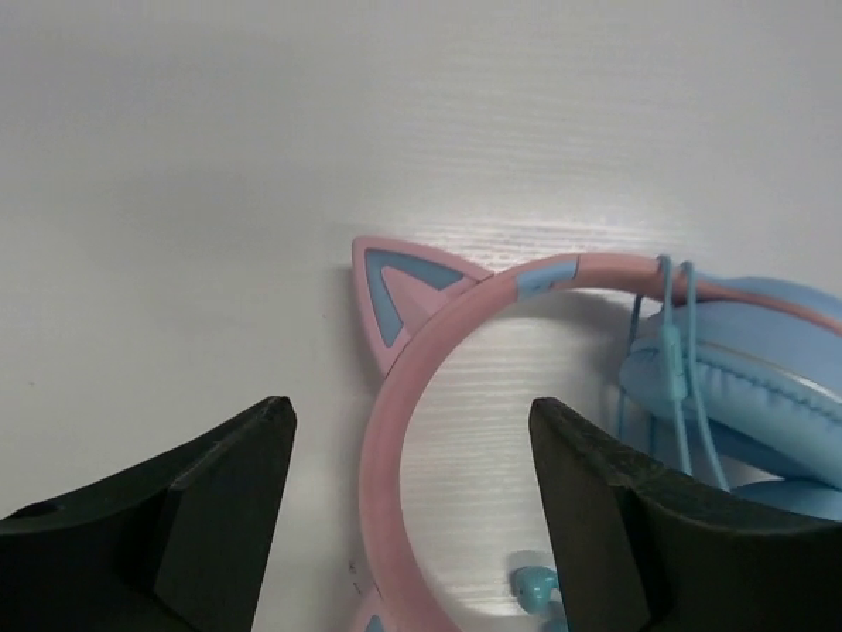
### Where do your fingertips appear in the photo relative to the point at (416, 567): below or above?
In the photo, the fingertips are above the point at (416, 567).

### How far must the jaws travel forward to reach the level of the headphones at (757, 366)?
It's 1.7 centimeters.

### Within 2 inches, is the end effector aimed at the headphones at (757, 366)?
No

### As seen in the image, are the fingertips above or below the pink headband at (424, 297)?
In the image, the fingertips are below the pink headband at (424, 297).

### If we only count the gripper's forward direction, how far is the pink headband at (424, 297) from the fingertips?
Looks like 5.2 centimeters.

